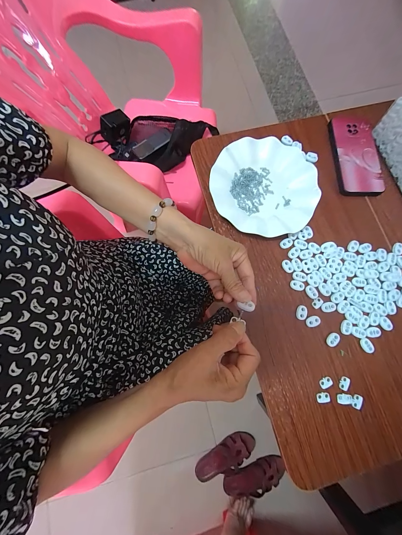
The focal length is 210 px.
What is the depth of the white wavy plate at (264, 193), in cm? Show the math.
Edges: (208, 187), (319, 187)
True size parallel to the image plane ≈ 19.6 cm
Size in the image = 319 - 208 = 111 px
Distance from the camera = focal length * true size / size in the image = 210 * 19.6 / 111 = 37.1 cm
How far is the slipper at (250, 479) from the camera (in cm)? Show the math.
Edges: (226, 494), (284, 465)
True size parallel to the image plane ≈ 21.6 cm
Size in the image = sqrt((284 - 226)^2 + (494 - 465)^2) = 65 px
Distance from the camera = focal length * true size / size in the image = 210 * 21.6 / 65 = 69.8 cm
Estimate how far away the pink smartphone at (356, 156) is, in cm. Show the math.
Edges: (347, 117), (363, 196)
True size parallel to the image plane ≈ 15.2 cm
Size in the image = sqrt((363 - 347)^2 + (196 - 117)^2) = 81 px
Distance from the camera = focal length * true size / size in the image = 210 * 15.2 / 81 = 39.4 cm
